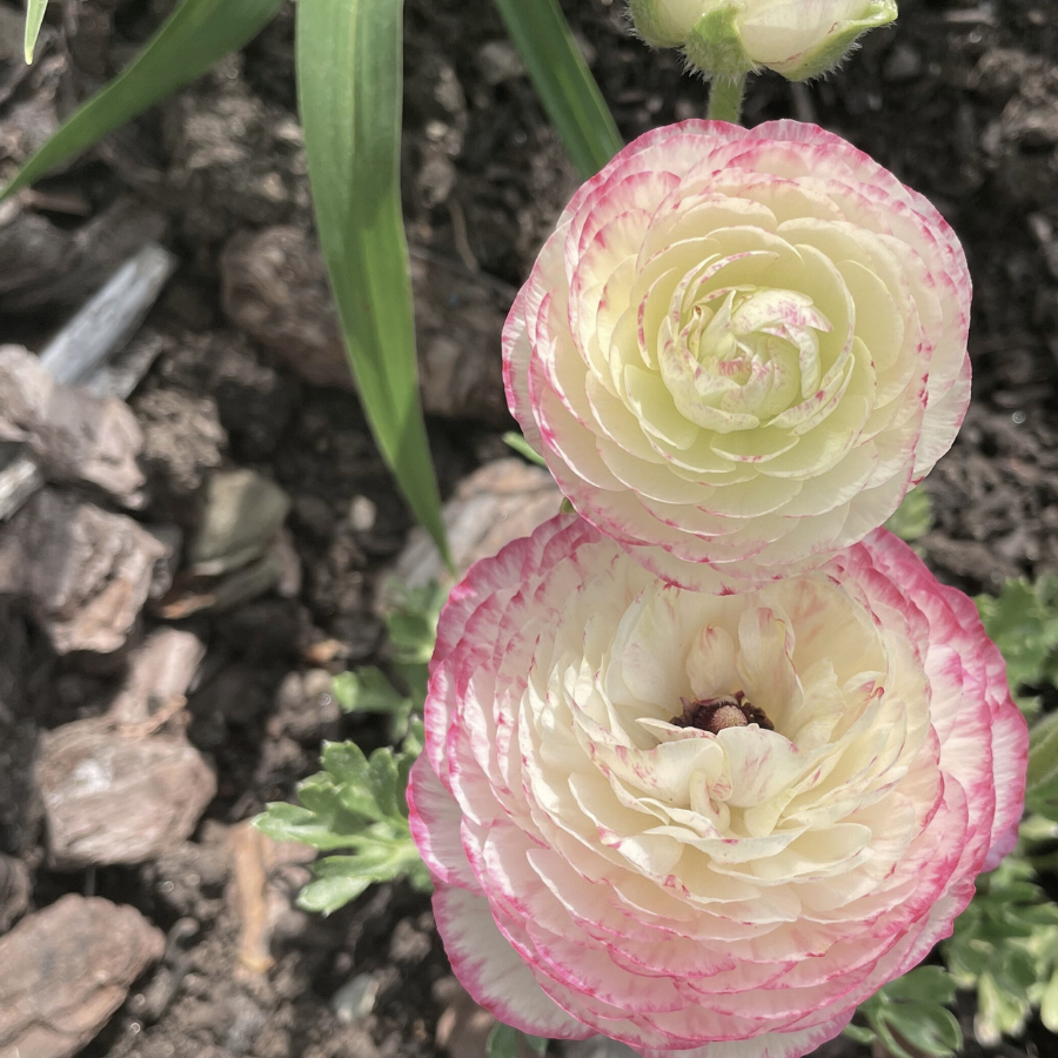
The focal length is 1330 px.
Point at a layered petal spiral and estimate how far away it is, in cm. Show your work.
Location: (741, 350)
Edges: (582, 513), (899, 185)
Size in the image = sqrt((899 - 582)^2 + (513 - 185)^2) = 456 px
True size ≈ 6.2 cm
Depth = focal length * true size / size in the image = 1330 * 6.2 / 456 = 18.1 cm
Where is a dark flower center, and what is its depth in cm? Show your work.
Location: (721, 714)
Edges: (673, 717), (767, 715)
Size in the image = sqrt((767 - 673)^2 + (717 - 715)^2) = 94 px
True size ≈ 1.5 cm
Depth = focal length * true size / size in the image = 1330 * 1.5 / 94 = 21.2 cm
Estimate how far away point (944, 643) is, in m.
0.21
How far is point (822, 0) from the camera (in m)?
0.18
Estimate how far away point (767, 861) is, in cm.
19.2
